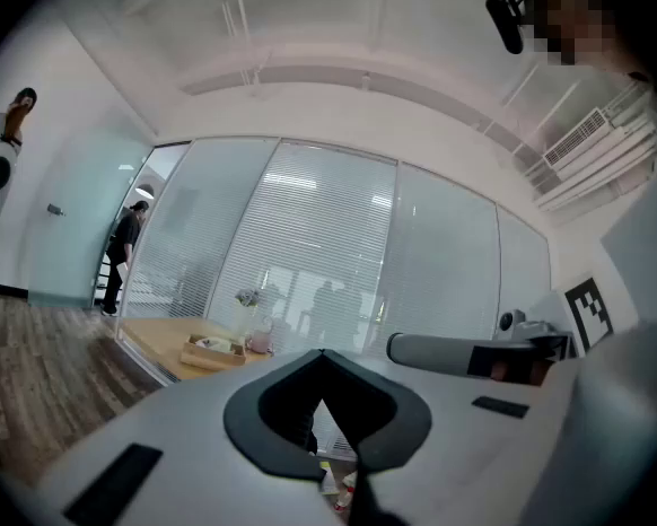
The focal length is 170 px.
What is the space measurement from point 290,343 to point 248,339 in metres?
0.271

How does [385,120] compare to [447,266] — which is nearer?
[447,266]

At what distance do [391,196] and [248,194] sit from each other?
3.496ft

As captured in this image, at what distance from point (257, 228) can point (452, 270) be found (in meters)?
1.408

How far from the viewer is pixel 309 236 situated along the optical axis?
111.4 cm

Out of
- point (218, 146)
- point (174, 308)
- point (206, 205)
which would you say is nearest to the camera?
point (174, 308)

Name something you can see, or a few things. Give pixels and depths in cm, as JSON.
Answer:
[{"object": "holder", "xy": [213, 356], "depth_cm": 46.3}]

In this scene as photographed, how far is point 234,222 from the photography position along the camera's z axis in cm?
111.8

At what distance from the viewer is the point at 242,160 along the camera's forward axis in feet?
4.099

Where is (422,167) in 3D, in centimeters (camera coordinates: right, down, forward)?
(79.7, -80.7, 123.9)

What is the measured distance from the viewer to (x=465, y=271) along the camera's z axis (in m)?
1.076

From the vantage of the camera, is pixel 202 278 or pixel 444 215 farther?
pixel 444 215

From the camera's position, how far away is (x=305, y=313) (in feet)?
3.307

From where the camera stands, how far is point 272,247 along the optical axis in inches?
43.10

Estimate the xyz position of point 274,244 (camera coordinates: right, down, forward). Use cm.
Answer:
(-35.7, -12.6, 110.0)

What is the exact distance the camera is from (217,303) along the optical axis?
1.005m

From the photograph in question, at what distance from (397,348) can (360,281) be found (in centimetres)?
95.0

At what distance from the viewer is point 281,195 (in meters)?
1.181
